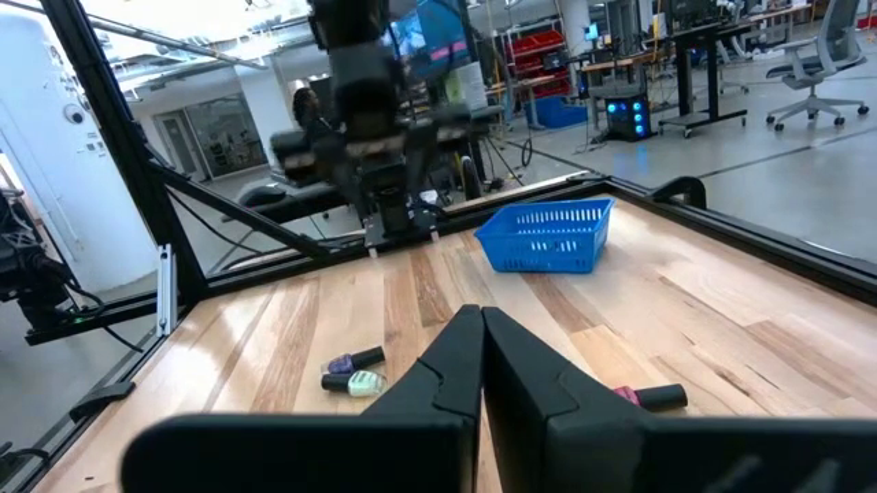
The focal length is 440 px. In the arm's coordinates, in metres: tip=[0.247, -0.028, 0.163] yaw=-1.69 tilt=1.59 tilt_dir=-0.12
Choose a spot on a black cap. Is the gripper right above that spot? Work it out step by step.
Black cap: pixel (366, 358)
Spot straight below the gripper: below the image
Error right in the image ≈ -0.128 m
Error up in the image ≈ 0.280 m
Image right, in the arm's axes = (cos(yaw), sin(yaw)) = (cos(-1.69), sin(-1.69)) = (-0.119, -0.993)
Image up, in the arm's axes = (-sin(yaw), cos(yaw)) = (0.993, -0.119)
Move = error right × image right + error up × image up = -0.128 × (-0.119, -0.993) + 0.280 × (0.993, -0.119) = (0.293, 0.094) m
Target = tip + move = (0.247, -0.028) + (0.293, 0.094) = (0.540, 0.066) m
Length of the move = √(0.293² + 0.094²) = 0.308 m
Lined up (within 0.02 m)? 0.308 ≥ 0.02, so no
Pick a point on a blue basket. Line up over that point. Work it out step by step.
Blue basket: pixel (543, 237)
Spot straight below the gripper: below the image
Error right in the image ≈ 0.081 m
Error up in the image ≈ 0.398 m
Image right, in the arm's axes = (cos(yaw), sin(yaw)) = (cos(-1.69), sin(-1.69)) = (-0.119, -0.993)
Image up, in the arm's axes = (-sin(yaw), cos(yaw)) = (0.993, -0.119)
Move = error right × image right + error up × image up = 0.081 × (-0.119, -0.993) + 0.398 × (0.993, -0.119) = (0.386, -0.128) m
Target = tip + move = (0.247, -0.028) + (0.386, -0.128) = (0.633, -0.156) m
Length of the move = √(0.386² + (-0.128)²) = 0.407 m
Lined up before moving (within 0.02 m)? 0.407 ≥ 0.02, so no
